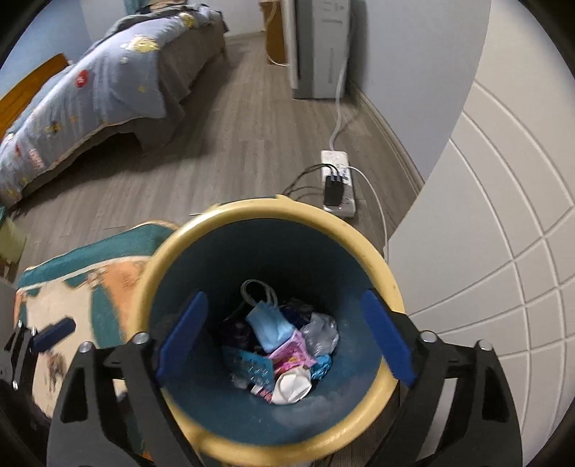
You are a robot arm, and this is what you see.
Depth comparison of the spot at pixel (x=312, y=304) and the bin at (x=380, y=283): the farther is the spot at pixel (x=312, y=304).
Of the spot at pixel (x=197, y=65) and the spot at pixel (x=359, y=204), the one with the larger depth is the spot at pixel (x=197, y=65).
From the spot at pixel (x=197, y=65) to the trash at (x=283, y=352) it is 1.440 m.
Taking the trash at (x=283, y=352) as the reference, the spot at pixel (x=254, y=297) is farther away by 0.045 m.
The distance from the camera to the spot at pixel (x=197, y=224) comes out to 0.222 m.
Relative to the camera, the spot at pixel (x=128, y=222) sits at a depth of 0.573 m.
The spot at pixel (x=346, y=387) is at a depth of 0.194 m.
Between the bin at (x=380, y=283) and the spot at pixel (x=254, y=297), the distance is 0.214 m.
